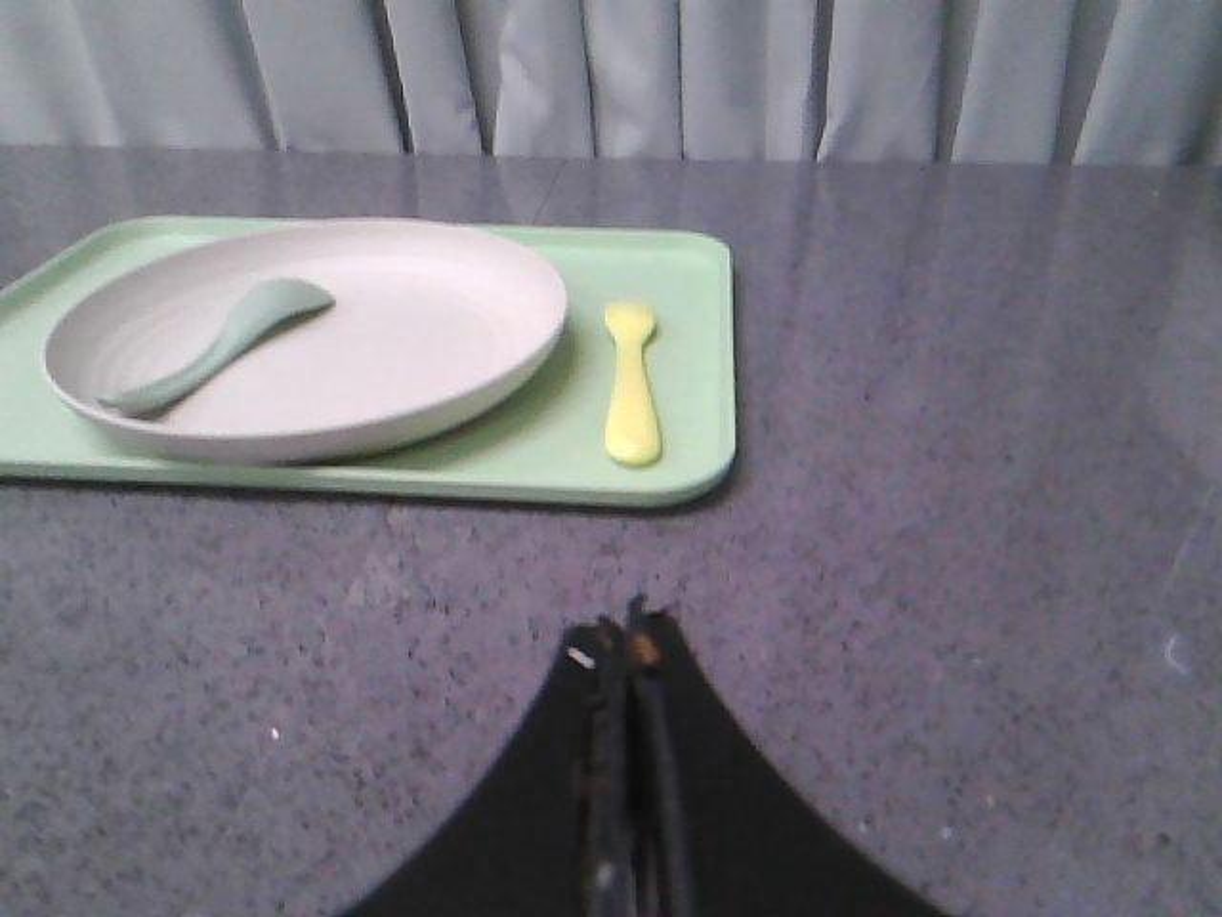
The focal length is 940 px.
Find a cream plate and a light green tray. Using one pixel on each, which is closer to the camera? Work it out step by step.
Cream plate: pixel (447, 314), depth ≈ 48.4 cm
Light green tray: pixel (531, 449), depth ≈ 38.0 cm
Depths: 38.0 < 48.4
Closer to the camera: light green tray
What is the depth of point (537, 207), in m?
0.641
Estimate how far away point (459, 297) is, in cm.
49.5
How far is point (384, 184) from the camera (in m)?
0.691
